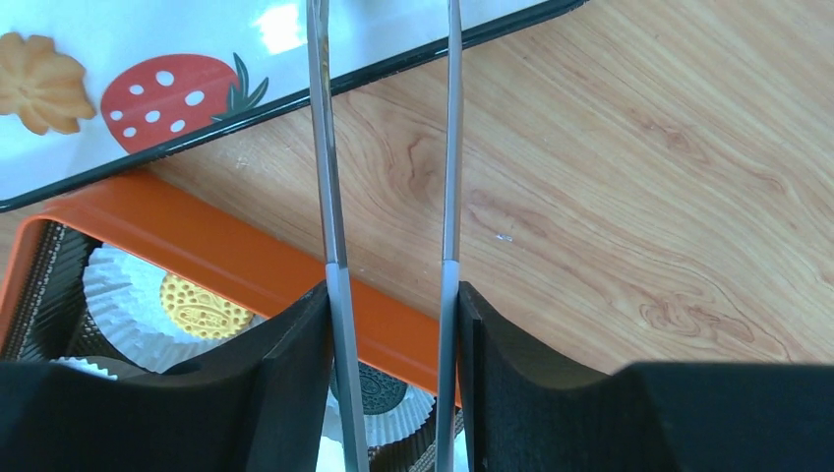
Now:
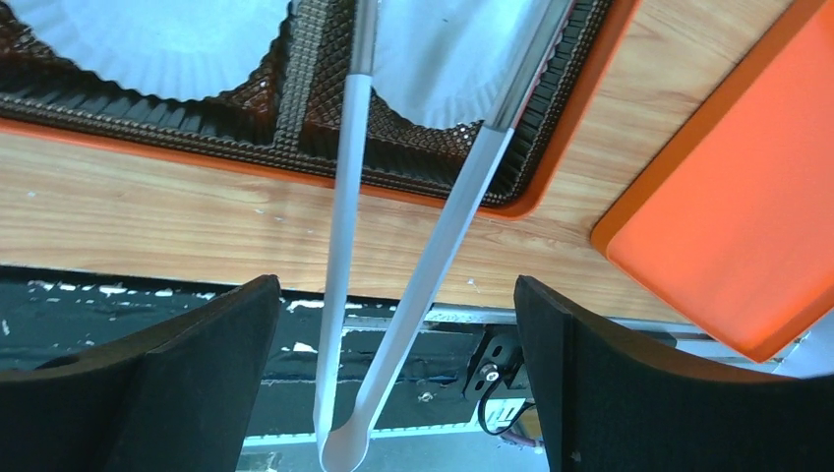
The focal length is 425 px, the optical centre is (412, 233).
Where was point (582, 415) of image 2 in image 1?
on the gripper
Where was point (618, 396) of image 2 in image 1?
on the gripper
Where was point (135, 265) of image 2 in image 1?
out of view
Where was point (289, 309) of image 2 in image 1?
out of view
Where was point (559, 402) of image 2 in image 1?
on the gripper
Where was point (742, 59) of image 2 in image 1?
out of view
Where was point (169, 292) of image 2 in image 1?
out of view
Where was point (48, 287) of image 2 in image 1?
out of view
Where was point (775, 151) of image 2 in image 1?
out of view
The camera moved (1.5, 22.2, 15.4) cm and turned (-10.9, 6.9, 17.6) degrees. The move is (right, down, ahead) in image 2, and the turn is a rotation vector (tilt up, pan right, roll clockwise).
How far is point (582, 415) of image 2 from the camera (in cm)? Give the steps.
In image 1: it moves with the camera, so can't triangulate
Depth: about 9.4 cm
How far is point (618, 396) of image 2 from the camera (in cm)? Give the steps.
In image 1: it moves with the camera, so can't triangulate
Depth: about 7.7 cm
